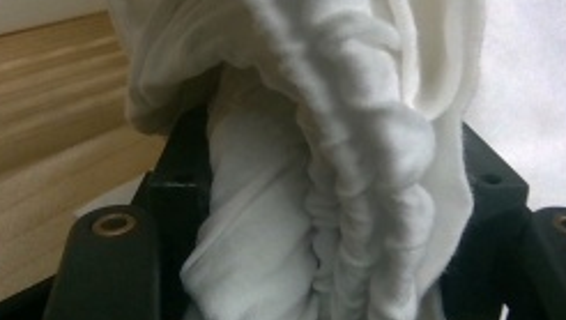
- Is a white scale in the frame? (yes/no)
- No
